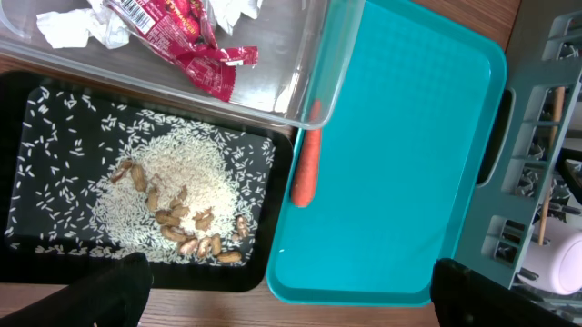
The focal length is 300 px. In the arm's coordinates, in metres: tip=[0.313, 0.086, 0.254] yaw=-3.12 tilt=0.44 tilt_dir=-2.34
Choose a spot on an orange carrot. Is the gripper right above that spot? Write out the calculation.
Orange carrot: pixel (307, 164)
Where the gripper would land: (218, 160)
Error right in the picture ≈ 0.102 m
Error up in the picture ≈ -0.006 m
Picture right, in the arm's axes = (cos(yaw), sin(yaw)) = (cos(-3.12), sin(-3.12)) = (-1.000, -0.022)
Picture up, in the arm's axes = (-sin(yaw), cos(yaw)) = (0.022, -1.000)
Move = error right × picture right + error up × picture up = 0.102 × (-1.000, -0.022) + (-0.006) × (0.022, -1.000) = (-0.102, 0.004) m
Goal = tip + move = (0.313, 0.086) + (-0.102, 0.004) = (0.211, 0.090) m
Distance to move = √((-0.102)² + 0.004²) = 0.102 m
Lined up (within 0.02 m)? 0.102 ≥ 0.02, so no
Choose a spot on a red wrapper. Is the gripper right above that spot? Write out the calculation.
Red wrapper: pixel (170, 23)
Where the gripper would land: (218, 160)
Error right in the picture ≈ -0.042 m
Error up in the picture ≈ 0.134 m
Picture right, in the arm's axes = (cos(yaw), sin(yaw)) = (cos(-3.12), sin(-3.12)) = (-1.000, -0.022)
Picture up, in the arm's axes = (-sin(yaw), cos(yaw)) = (0.022, -1.000)
Move = error right × picture right + error up × picture up = -0.042 × (-1.000, -0.022) + 0.134 × (0.022, -1.000) = (0.045, -0.133) m
Goal = tip + move = (0.313, 0.086) + (0.045, -0.133) = (0.358, -0.047) m
Distance to move = √(0.045² + (-0.133)²) = 0.140 m
Lined up (within 0.02 m)? 0.140 ≥ 0.02, so no
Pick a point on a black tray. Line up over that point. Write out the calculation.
Black tray: pixel (27, 267)
Where the gripper would land: (218, 160)
Error right in the picture ≈ -0.187 m
Error up in the picture ≈ -0.100 m
Picture right, in the arm's axes = (cos(yaw), sin(yaw)) = (cos(-3.12), sin(-3.12)) = (-1.000, -0.022)
Picture up, in the arm's axes = (-sin(yaw), cos(yaw)) = (0.022, -1.000)
Move = error right × picture right + error up × picture up = -0.187 × (-1.000, -0.022) + (-0.100) × (0.022, -1.000) = (0.185, 0.104) m
Goal = tip + move = (0.313, 0.086) + (0.185, 0.104) = (0.498, 0.190) m
Distance to move = √(0.185² + 0.104²) = 0.212 m
Lined up already (within 0.02 m)? 0.212 ≥ 0.02, so no
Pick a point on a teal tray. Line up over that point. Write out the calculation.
Teal tray: pixel (360, 244)
Where the gripper would land: (218, 160)
Error right in the picture ≈ 0.193 m
Error up in the picture ≈ -0.128 m
Picture right, in the arm's axes = (cos(yaw), sin(yaw)) = (cos(-3.12), sin(-3.12)) = (-1.000, -0.022)
Picture up, in the arm's axes = (-sin(yaw), cos(yaw)) = (0.022, -1.000)
Move = error right × picture right + error up × picture up = 0.193 × (-1.000, -0.022) + (-0.128) × (0.022, -1.000) = (-0.196, 0.124) m
Goal = tip + move = (0.313, 0.086) + (-0.196, 0.124) = (0.117, 0.210) m
Distance to move = √((-0.196)² + 0.124²) = 0.232 m
Lined up already (within 0.02 m)? 0.232 ≥ 0.02, so no
